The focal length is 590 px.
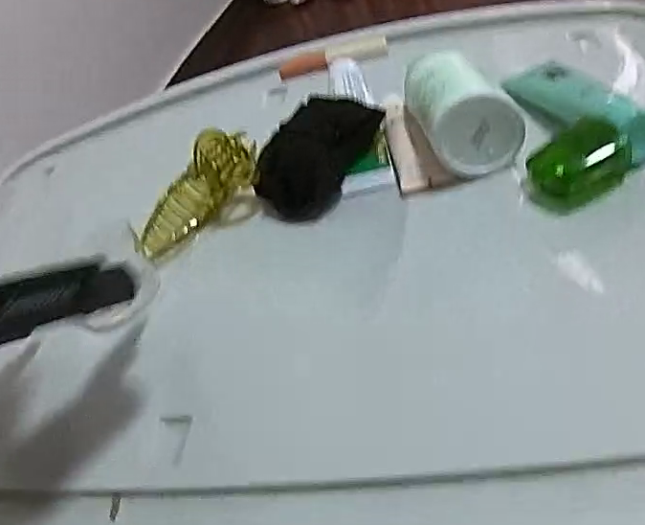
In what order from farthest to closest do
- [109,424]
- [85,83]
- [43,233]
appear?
[85,83], [43,233], [109,424]

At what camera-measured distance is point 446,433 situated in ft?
0.605

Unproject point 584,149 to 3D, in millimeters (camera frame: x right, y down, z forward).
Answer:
(116, -57, 246)

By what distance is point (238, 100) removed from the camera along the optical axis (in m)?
0.447

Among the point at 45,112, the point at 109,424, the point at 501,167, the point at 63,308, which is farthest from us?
the point at 45,112

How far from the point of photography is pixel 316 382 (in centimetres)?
21.9

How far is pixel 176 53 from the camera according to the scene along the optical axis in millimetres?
1491

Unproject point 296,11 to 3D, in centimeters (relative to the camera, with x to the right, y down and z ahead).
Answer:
(-7.4, -85.8, 186.1)

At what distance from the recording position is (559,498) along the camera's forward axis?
0.510ft

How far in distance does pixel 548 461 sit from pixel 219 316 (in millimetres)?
159

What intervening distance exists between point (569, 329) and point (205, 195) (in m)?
0.207

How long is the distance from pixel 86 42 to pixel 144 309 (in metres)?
1.054

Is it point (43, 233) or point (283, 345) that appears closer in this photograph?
point (283, 345)

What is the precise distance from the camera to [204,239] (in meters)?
0.320

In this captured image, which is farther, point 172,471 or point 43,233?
point 43,233

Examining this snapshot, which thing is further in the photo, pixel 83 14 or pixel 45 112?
pixel 83 14

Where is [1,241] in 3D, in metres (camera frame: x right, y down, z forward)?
(-0.256, -0.030, 0.429)

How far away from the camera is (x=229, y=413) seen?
0.726 feet

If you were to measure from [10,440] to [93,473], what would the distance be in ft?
0.226

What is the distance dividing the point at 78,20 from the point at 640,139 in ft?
3.842

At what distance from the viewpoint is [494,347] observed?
20.5 centimetres

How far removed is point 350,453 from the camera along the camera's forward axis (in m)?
0.191

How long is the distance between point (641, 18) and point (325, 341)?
360 millimetres
